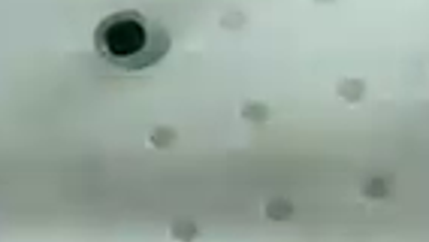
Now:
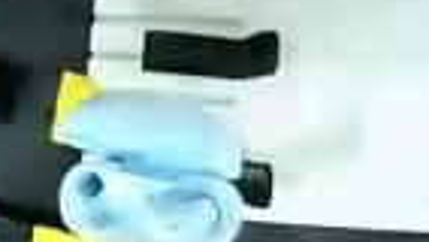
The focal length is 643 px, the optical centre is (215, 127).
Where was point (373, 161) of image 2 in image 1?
out of view
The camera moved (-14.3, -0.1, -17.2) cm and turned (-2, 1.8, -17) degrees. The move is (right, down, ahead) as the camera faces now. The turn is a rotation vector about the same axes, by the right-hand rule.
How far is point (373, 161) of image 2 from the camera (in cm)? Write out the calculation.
Match in image 1: out of view, so can't triangulate
Depth ~ 31.2 cm
